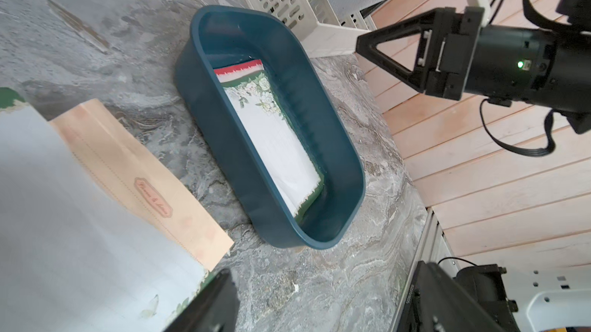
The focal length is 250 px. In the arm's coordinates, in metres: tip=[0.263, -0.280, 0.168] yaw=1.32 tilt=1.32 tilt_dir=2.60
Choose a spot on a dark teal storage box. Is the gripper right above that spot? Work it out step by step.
Dark teal storage box: at (233, 36)
Going straight down, the gripper lands at: (171, 312)
Gap right in the picture: about -0.036 m (as if seen from straight overhead; perspective puts the point's pixel right of the landing spot)
Gap up in the picture: about 0.247 m
Picture right, in the arm's axes = (cos(yaw), sin(yaw)) = (cos(1.32), sin(1.32)) = (0.248, 0.969)
Picture up, in the arm's axes = (-sin(yaw), cos(yaw)) = (-0.969, 0.248)
Move = gap right * picture right + gap up * picture up = -0.036 * (0.248, 0.969) + 0.247 * (-0.969, 0.248) = (-0.248, 0.026) m
Target = tip + move = (0.263, -0.280) + (-0.248, 0.026) = (0.015, -0.254) m
Length of the move = sqrt((-0.248)^2 + 0.026^2) = 0.249 m
Lined up (within 0.02 m)? 0.249 >= 0.02, so no
